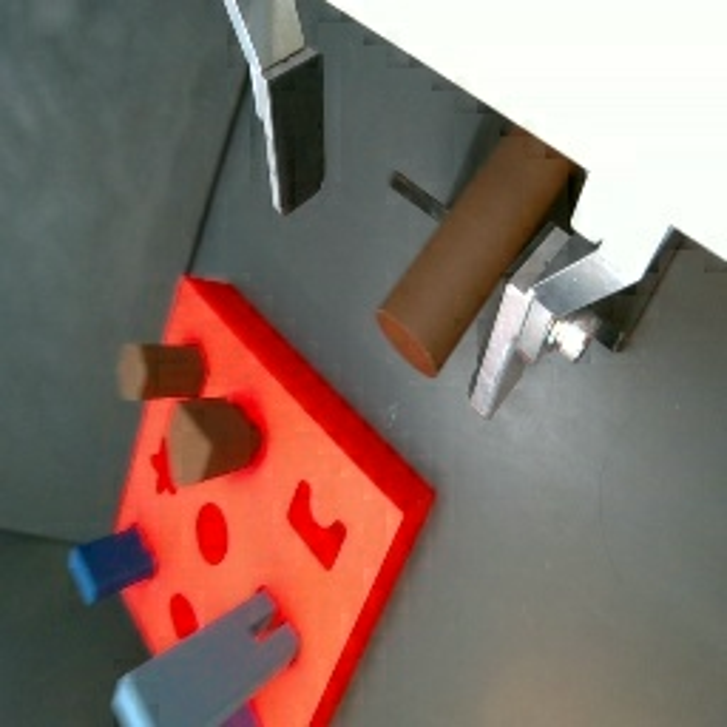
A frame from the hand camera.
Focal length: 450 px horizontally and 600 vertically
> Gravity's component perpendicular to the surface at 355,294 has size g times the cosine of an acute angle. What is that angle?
Roughly 0°.
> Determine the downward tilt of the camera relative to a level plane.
Roughly 59°.
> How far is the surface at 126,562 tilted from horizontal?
Roughly 88°.
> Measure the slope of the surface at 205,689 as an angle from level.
Roughly 90°.
